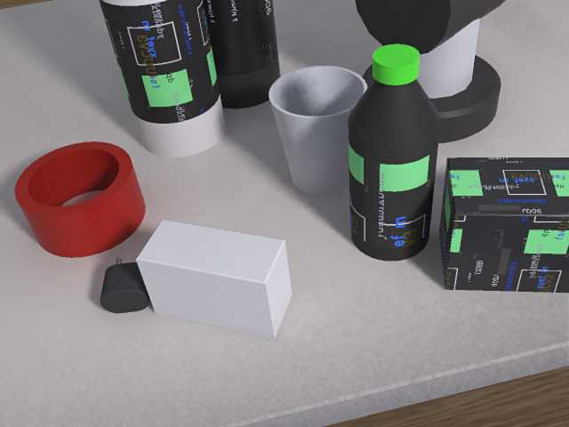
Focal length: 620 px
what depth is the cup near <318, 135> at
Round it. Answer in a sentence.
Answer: From where the picture was taken, the cup near <318, 135> is about 49 cm away.
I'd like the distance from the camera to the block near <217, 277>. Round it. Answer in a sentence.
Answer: Measured from the camera, the block near <217, 277> is 41 cm away.
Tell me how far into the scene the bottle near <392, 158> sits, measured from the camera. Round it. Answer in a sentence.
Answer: The bottle near <392, 158> lies at roughly 41 cm from the camera.
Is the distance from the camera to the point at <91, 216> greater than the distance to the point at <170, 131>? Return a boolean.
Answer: false
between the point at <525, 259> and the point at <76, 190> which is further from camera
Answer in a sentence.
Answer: Depth comparison of the point at <525, 259> and the point at <76, 190>: the farther is the point at <76, 190>.
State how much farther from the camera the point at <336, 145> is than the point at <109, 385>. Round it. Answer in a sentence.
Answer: Seen from the camera, the point at <336, 145> lies further off than the point at <109, 385> by about 8 cm.
